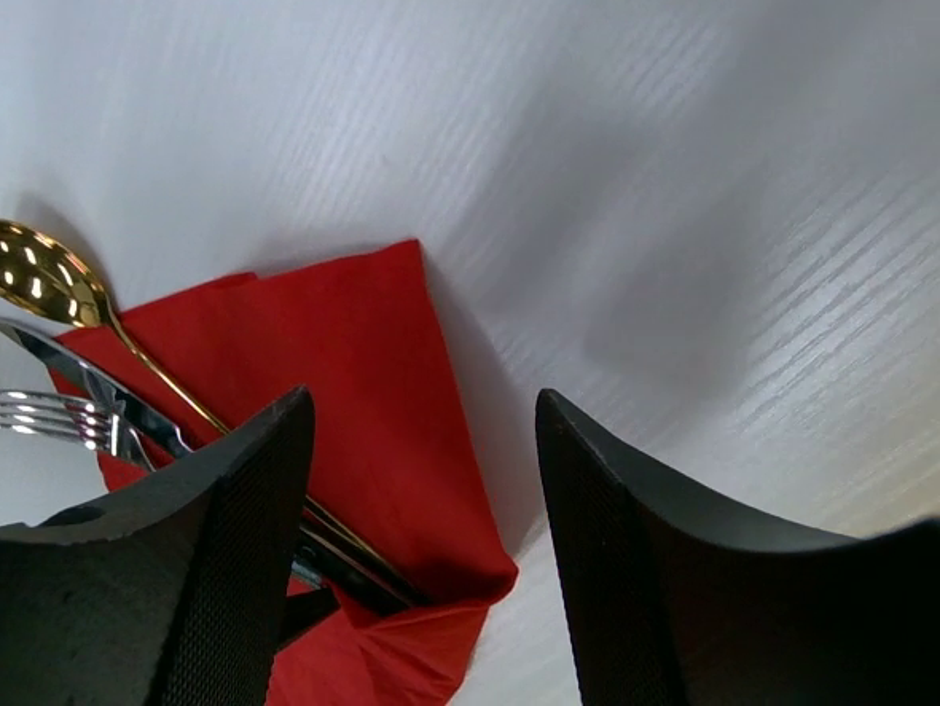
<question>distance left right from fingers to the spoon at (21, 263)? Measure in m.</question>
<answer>0.147 left</answer>
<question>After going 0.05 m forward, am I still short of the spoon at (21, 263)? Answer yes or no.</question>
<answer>Yes</answer>
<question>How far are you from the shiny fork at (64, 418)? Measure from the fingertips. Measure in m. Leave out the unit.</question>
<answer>0.201</answer>
